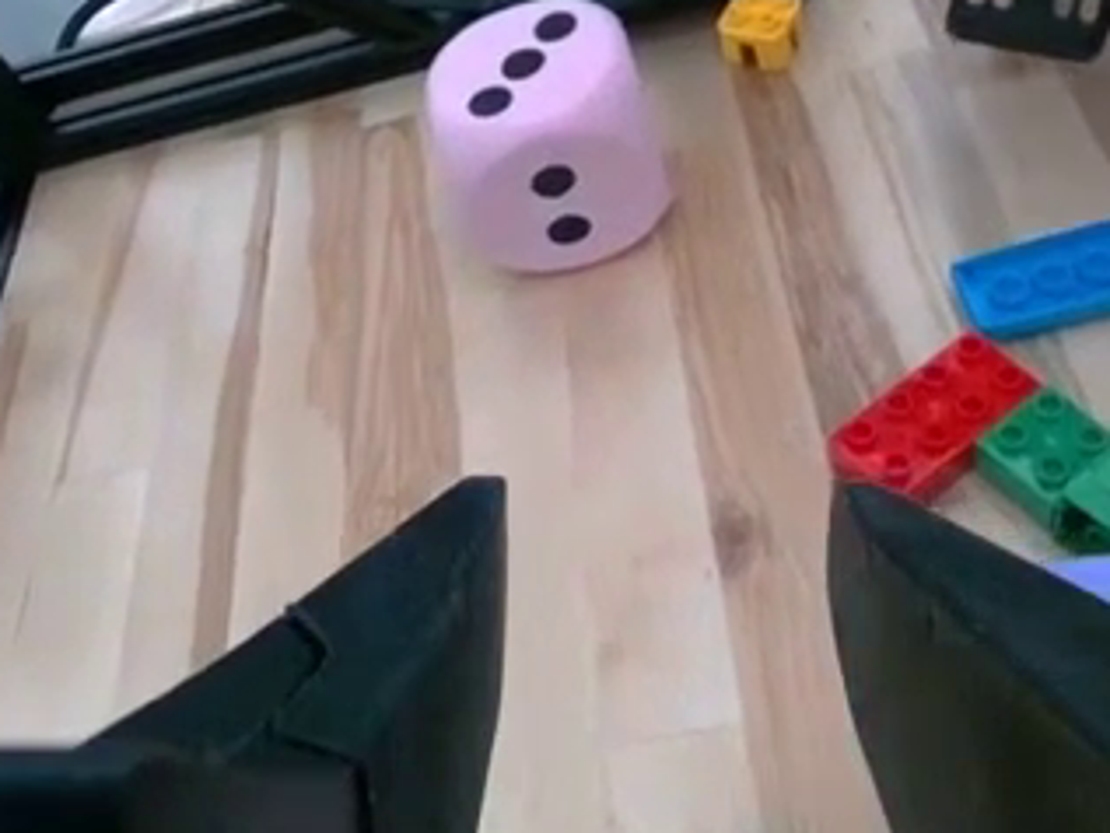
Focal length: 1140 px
open gripper how much for the pink die?
(A) 0.080 m (B) 0.039 m
A
Using depth, how far is the red block at x=901, y=446 from the pink die at x=544, y=134?
(A) 0.308 m (B) 0.165 m (C) 0.089 m
B
